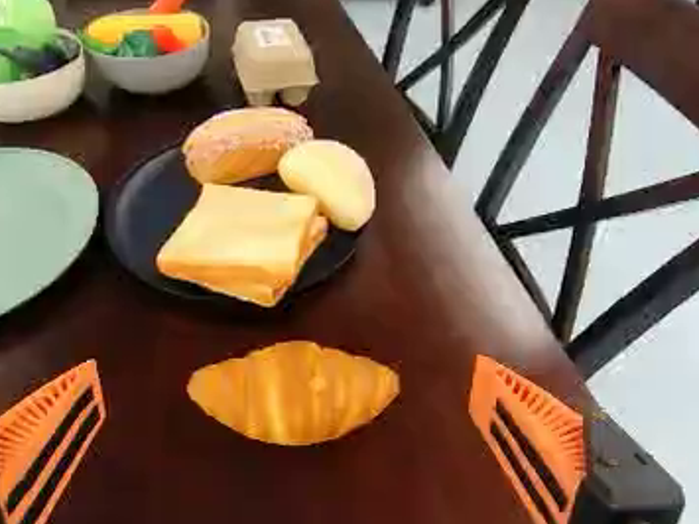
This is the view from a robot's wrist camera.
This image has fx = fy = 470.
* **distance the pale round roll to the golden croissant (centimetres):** 21
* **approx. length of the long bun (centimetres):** 13
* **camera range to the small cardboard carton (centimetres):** 58
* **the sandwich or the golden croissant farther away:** sandwich
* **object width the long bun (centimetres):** 7
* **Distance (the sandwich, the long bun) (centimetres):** 14
